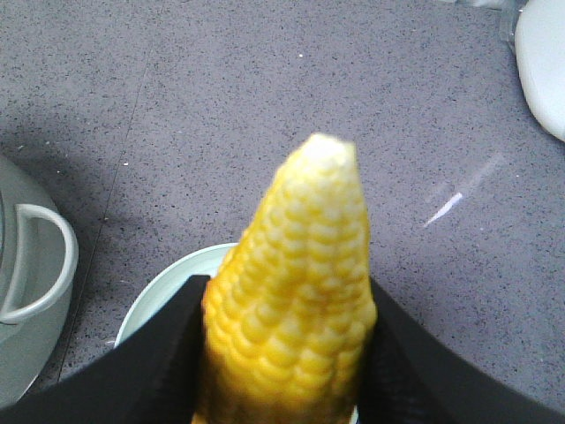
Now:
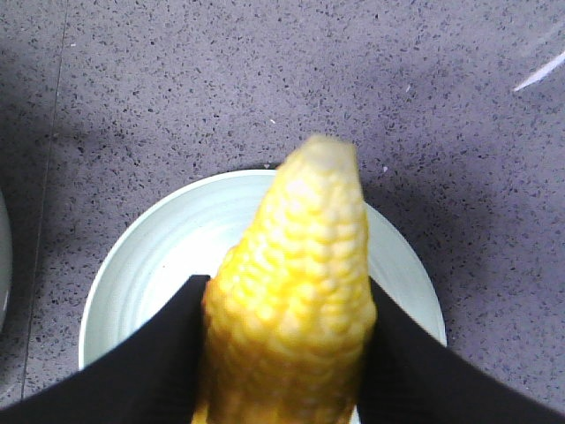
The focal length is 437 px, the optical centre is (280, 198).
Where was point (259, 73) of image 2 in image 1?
[245, 188]
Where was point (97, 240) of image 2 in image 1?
[125, 291]
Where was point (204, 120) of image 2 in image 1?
[208, 214]
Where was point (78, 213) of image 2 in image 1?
[114, 272]
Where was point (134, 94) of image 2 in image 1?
[163, 196]
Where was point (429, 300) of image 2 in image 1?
hidden
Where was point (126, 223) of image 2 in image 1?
[148, 280]
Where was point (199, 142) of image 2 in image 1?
[203, 228]
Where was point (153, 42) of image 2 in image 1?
[179, 166]
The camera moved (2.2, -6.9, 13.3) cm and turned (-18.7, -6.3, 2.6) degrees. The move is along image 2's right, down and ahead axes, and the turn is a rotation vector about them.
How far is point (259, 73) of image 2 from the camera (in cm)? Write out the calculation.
Match in image 1: (245, 188)
Lens distortion: small
With the camera's turn undone = (245, 188) rotated by (18.7, 6.3, -2.6) degrees = (289, 40)
Parallax in y = 40 - 73 = -33 px
Pixels from centre = 40 - 198 = -158 px
Depth = (focal length * move down - pixels from centre * move ahead) / parallax = (437 * (-6.9) - (-158) * 13.3) / (-33) = (-3015.3 - (-2101.4)) / (-33) = -913.9 / (-33) = 27.7 cm
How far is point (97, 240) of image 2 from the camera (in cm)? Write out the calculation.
Match in image 1: (125, 291)
Lens distortion: small
With the camera's turn undone = (125, 291) rotated by (18.7, 6.3, -2.6) degrees = (181, 152)
Parallax in y = 152 - 240 = -88 px
Pixels from centre = 152 - 198 = -46 px
Depth = (focal length * move down - pixels from centre * move ahead) / parallax = (437 * (-6.9) - (-46) * 13.3) / (-88) = (-3015.3 - (-611.8)) / (-88) = -2403.5 / (-88) = 27.3 cm
